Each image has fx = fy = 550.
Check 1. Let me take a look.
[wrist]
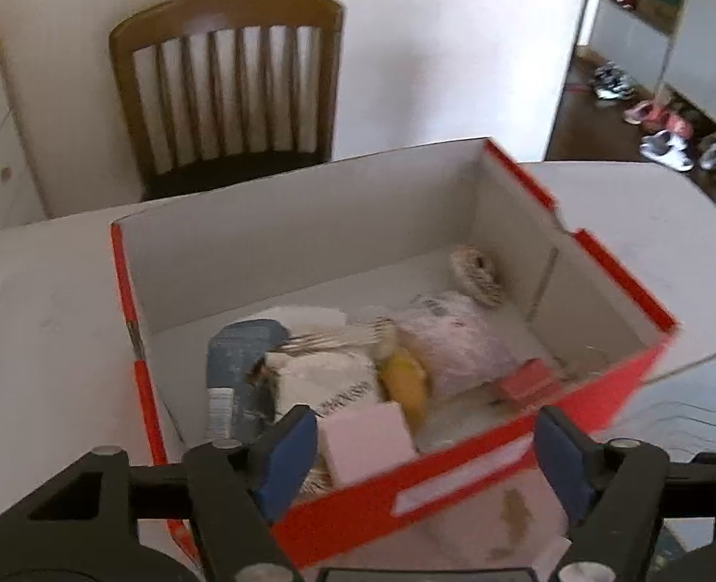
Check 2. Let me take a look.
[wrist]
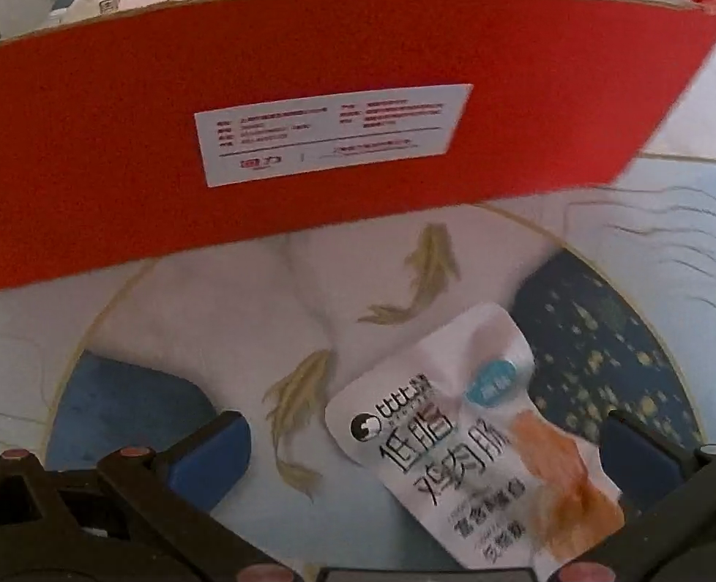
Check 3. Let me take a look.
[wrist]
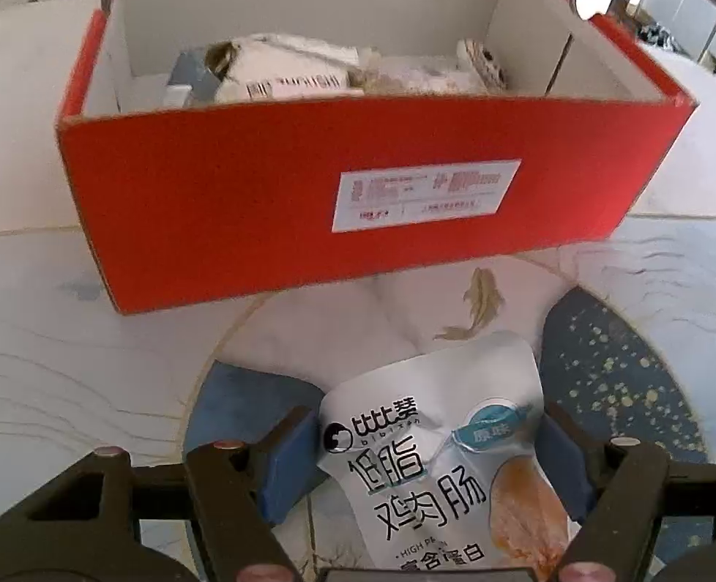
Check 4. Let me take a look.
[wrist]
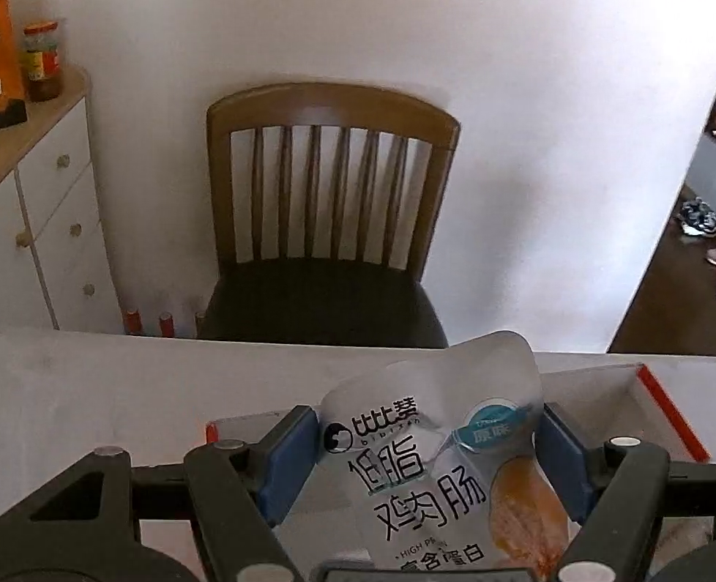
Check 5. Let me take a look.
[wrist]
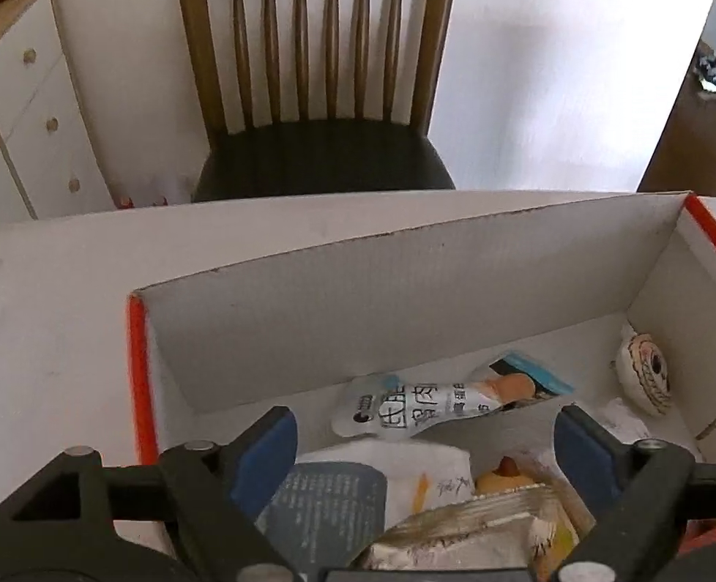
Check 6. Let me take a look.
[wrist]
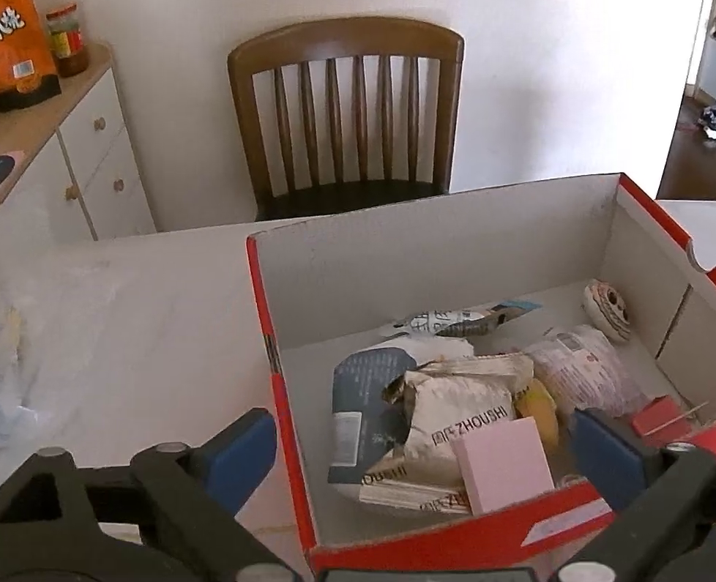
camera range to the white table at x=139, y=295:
0.467 m
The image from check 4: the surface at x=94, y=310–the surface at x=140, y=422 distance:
0.744 m
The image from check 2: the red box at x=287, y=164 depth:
0.168 m
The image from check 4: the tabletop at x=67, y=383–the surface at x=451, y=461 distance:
0.383 m
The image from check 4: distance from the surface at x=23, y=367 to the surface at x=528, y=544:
0.440 m
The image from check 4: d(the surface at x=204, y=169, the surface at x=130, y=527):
1.037 m
